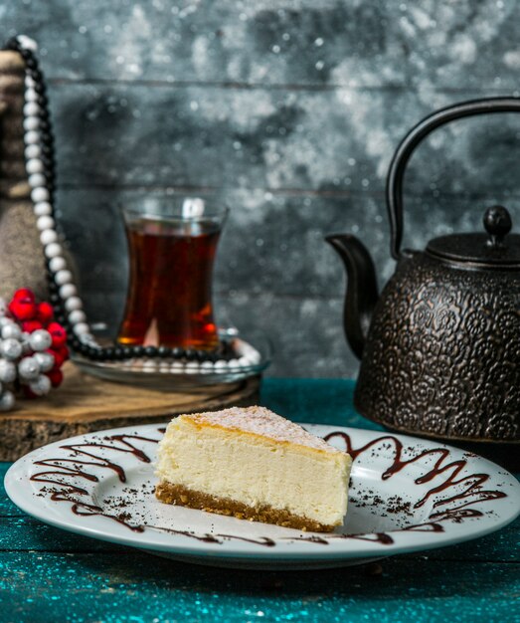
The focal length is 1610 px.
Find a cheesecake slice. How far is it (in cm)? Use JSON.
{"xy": [253, 469], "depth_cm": 80.1}
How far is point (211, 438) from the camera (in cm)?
80.7
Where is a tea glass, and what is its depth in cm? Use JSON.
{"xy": [171, 272], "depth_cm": 100.2}
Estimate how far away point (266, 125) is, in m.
1.10
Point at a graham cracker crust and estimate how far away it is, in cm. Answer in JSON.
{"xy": [235, 508], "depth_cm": 80.7}
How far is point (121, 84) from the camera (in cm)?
109.4
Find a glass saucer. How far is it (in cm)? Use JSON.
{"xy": [186, 370], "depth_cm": 97.3}
